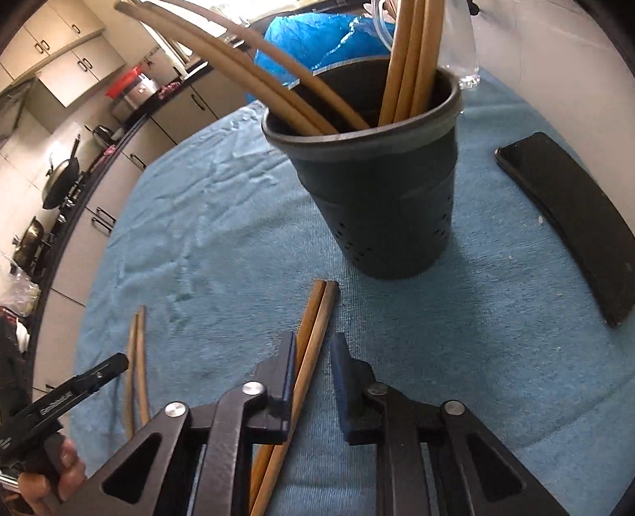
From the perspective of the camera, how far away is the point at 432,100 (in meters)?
0.085

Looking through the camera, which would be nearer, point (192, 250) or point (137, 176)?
point (192, 250)

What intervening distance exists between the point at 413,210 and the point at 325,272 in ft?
0.275

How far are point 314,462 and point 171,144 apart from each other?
5.755 feet

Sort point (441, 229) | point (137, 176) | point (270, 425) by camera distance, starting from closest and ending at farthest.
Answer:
point (270, 425)
point (441, 229)
point (137, 176)

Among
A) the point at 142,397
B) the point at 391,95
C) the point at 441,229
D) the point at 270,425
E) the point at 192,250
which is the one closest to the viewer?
the point at 270,425

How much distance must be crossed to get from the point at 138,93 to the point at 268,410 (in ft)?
5.660

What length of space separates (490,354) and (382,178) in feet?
0.351

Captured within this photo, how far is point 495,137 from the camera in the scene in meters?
0.168

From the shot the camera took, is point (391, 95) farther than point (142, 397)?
No

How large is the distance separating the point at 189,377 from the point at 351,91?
0.723 feet

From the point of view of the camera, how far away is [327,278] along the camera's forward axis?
164mm

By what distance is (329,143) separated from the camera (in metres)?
0.069

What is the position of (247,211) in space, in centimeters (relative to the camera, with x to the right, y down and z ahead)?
(-6.4, -4.4, 22.8)

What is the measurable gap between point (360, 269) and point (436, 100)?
0.105 metres

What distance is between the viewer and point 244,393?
0.233 ft

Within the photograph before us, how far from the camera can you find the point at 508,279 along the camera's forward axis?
0.118 meters

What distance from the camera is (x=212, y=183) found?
28.6 centimetres

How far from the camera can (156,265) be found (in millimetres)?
251

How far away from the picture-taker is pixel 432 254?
0.131 m

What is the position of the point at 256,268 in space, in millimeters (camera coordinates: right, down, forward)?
(-47, 8, 191)

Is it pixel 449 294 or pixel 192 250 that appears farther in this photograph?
pixel 192 250

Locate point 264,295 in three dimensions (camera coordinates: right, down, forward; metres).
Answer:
(-0.038, 0.027, 0.175)
